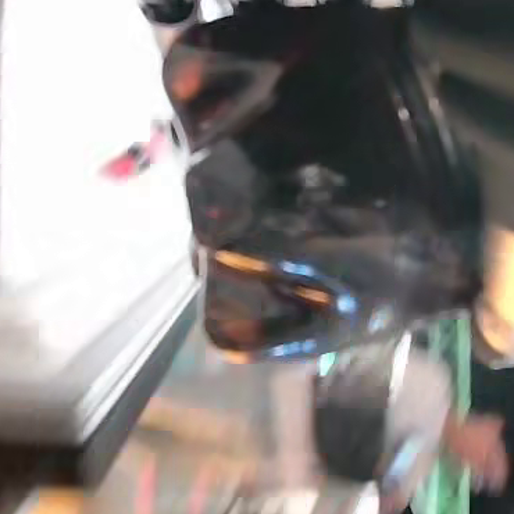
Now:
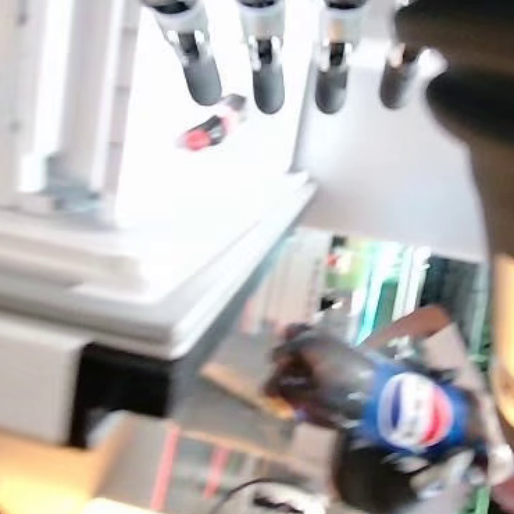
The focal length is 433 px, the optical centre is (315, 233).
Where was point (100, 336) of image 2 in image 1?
out of view
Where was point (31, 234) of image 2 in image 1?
out of view
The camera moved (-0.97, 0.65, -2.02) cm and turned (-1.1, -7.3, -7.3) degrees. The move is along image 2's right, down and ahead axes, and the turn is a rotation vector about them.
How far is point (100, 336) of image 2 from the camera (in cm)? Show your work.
Same point in image 1: out of view, so can't triangulate
Estimated depth ≈ 19.5 cm
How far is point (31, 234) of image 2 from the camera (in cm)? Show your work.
Same point in image 1: out of view, so can't triangulate
Estimated depth ≈ 24.4 cm
